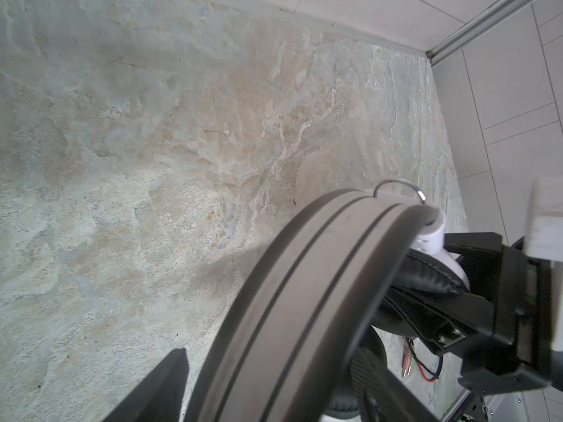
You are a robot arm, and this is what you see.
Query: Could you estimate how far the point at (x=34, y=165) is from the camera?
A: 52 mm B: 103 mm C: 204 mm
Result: C
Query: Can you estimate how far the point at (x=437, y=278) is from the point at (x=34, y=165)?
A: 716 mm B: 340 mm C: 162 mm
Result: B
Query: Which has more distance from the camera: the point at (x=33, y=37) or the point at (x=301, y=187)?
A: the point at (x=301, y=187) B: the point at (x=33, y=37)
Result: A
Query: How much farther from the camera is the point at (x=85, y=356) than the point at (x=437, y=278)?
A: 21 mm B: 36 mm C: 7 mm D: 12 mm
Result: B
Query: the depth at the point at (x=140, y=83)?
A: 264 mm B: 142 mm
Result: A
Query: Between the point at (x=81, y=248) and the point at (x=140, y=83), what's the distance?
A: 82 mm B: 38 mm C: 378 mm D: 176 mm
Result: D
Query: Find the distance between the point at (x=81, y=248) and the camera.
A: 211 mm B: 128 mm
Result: A
